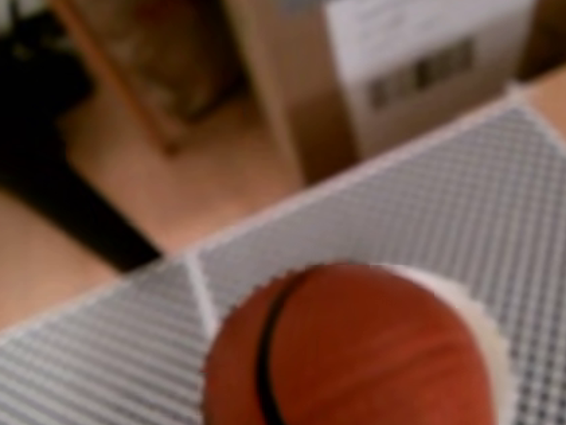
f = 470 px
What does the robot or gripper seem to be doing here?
Possibly handling or approaching a reddish, ball-like object
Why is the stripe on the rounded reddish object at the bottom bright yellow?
It isn't yellow; the stripe is black.
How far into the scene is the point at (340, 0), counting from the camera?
Around 368 millimetres
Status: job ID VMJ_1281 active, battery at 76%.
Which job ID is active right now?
The active job ID is VMJ_1281.
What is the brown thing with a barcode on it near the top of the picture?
A cardboard box
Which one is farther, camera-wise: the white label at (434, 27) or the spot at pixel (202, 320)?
The white label at (434, 27)
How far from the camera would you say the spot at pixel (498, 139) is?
Around 318 millimetres
